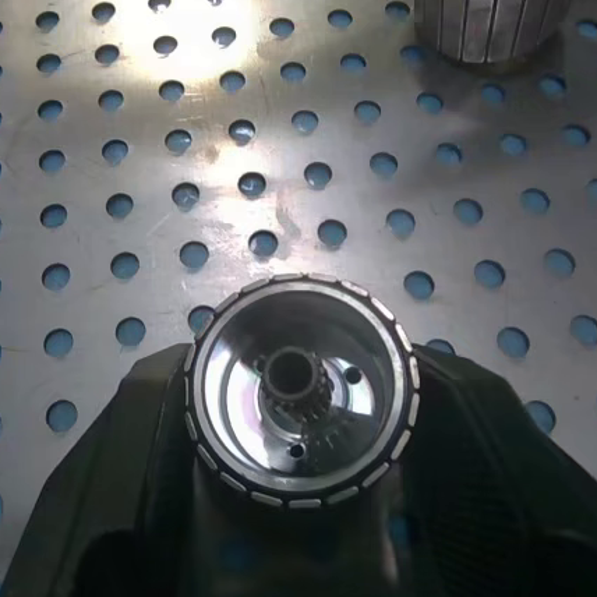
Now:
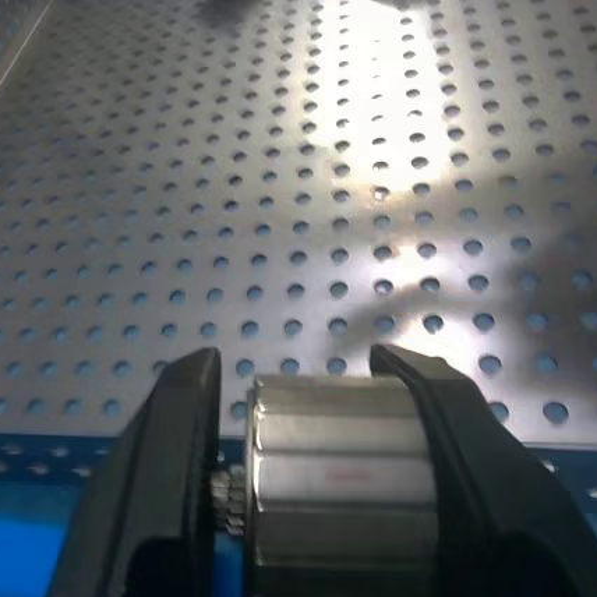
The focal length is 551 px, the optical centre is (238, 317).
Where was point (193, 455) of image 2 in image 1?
on the gripper
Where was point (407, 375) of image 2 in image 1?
on the gripper
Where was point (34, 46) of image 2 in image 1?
out of view
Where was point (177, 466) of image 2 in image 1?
on the gripper
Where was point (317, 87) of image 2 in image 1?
[120, 46]
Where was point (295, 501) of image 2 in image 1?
moved
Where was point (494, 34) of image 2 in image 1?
out of view
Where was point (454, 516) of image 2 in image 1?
on the gripper
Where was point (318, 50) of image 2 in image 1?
out of view
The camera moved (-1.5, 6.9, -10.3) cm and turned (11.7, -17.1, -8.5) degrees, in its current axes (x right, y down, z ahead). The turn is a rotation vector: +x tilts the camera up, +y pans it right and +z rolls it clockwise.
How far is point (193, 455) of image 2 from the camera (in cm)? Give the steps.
Same point in image 1: it moves with the camera, so can't triangulate
Depth: about 7.2 cm
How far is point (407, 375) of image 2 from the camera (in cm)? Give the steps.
Same point in image 1: it moves with the camera, so can't triangulate
Depth: about 8.8 cm
